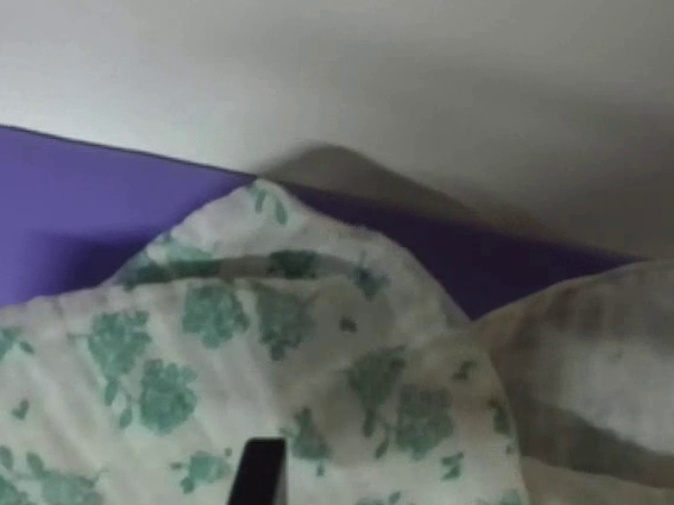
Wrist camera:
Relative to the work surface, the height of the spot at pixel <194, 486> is 4 cm.
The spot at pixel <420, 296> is 3 cm above the work surface.
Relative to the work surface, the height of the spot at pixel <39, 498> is 5 cm.
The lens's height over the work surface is 20 cm.
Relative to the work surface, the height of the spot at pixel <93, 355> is 4 cm.
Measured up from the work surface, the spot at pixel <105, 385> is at 4 cm.
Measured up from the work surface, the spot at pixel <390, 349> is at 3 cm.
